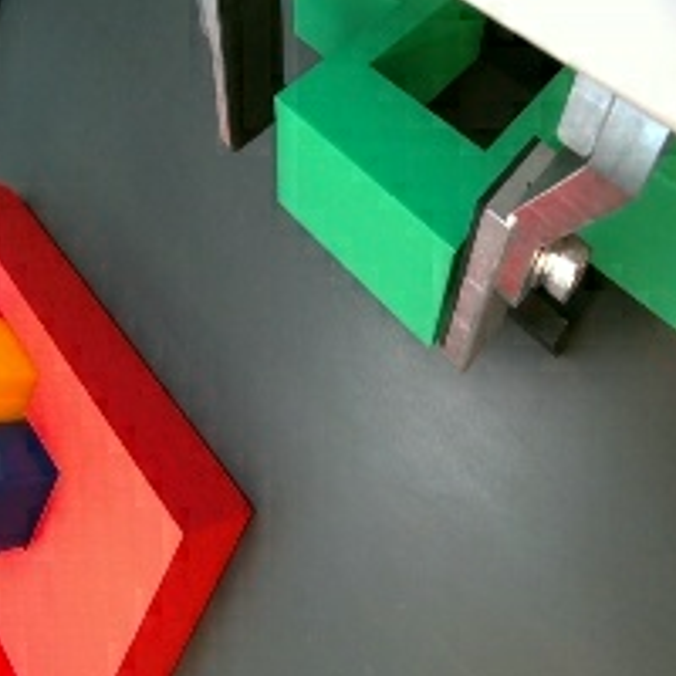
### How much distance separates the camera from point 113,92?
11.9 in

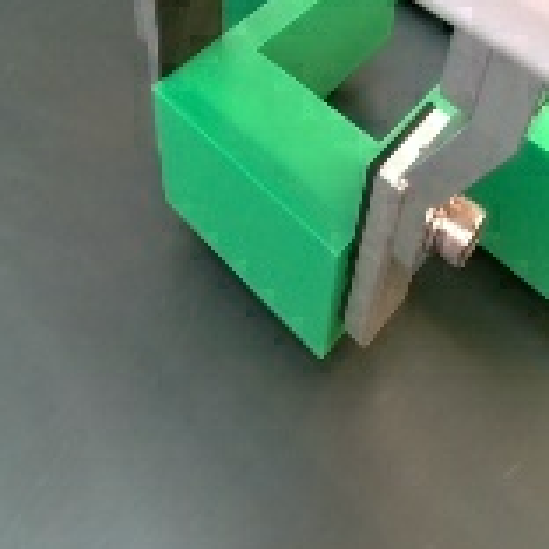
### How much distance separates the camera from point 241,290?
6.4 in

